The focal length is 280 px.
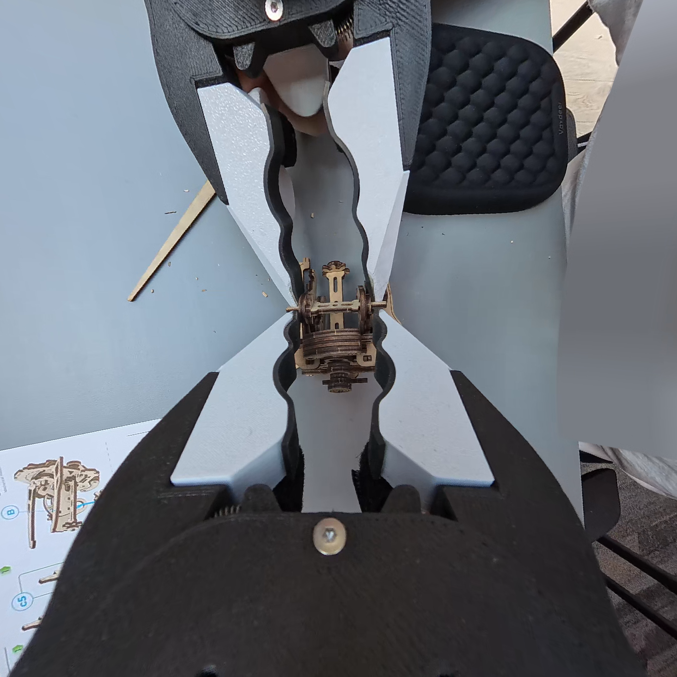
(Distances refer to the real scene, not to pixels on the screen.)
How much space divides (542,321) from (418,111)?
0.226 m

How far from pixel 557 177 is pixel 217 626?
32.1 centimetres

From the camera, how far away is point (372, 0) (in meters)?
0.092

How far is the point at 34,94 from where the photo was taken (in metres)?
0.157

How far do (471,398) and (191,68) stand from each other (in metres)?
0.150

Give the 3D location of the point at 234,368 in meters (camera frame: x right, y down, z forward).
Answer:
(-0.035, 0.010, 0.095)

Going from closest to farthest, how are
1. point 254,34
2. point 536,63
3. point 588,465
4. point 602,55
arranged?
point 254,34, point 536,63, point 588,465, point 602,55

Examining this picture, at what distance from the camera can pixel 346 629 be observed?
0.040 m

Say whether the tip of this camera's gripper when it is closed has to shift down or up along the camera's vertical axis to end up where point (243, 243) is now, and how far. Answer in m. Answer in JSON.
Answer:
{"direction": "up", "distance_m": 0.049}

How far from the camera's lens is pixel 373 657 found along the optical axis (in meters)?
0.038

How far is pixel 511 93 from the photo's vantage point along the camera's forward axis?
0.216 m

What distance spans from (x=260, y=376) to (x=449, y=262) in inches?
7.66

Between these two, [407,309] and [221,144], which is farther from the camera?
[407,309]

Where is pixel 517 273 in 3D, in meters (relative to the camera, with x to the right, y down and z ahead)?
(0.156, -0.056, 0.247)

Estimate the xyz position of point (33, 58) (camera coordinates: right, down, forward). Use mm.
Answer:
(-168, -154, 156)

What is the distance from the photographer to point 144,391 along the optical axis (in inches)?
6.98

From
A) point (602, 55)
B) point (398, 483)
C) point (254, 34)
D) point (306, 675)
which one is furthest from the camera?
point (602, 55)

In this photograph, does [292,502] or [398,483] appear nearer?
[398,483]

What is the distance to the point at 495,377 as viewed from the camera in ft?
0.807

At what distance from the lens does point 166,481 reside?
0.063 metres

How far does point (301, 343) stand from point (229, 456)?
8.4cm

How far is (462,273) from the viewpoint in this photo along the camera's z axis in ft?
0.765

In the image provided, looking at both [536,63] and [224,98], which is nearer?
[224,98]

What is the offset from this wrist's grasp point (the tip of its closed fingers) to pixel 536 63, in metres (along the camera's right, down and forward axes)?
(0.153, -0.197, 0.066)

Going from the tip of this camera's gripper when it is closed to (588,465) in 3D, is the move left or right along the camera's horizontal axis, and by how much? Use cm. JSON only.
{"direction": "right", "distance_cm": 62.1}

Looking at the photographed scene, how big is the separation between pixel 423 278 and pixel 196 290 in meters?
0.165

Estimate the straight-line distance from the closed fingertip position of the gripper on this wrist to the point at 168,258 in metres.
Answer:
0.115
